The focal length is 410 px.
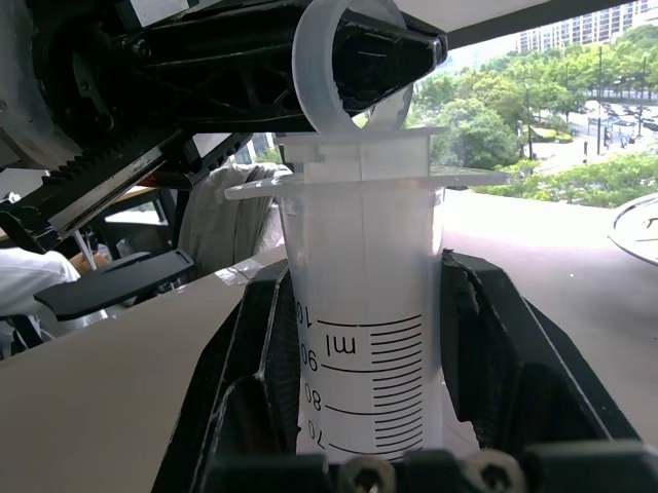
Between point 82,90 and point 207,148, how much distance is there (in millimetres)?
33

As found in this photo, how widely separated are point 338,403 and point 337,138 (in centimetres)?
5.6

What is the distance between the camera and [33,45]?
3.83 inches

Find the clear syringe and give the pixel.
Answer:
(359, 257)

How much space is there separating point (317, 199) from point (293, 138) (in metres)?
0.014

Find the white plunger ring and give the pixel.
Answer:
(316, 66)

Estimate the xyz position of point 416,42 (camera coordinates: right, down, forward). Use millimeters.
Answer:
(19, -43, 84)

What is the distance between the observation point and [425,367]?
87 millimetres

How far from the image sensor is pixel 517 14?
0.563 meters

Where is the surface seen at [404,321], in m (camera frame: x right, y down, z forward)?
(0.016, 0.015, 0.082)

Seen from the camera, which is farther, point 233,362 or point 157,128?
point 157,128

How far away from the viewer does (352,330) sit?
82 millimetres

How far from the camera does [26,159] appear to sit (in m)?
0.114

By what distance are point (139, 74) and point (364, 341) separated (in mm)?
81

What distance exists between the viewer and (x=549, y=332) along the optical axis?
0.210ft

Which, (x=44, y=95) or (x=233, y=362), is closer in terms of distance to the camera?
(x=233, y=362)

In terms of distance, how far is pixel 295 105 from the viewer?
0.084 metres

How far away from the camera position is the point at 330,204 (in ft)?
0.254
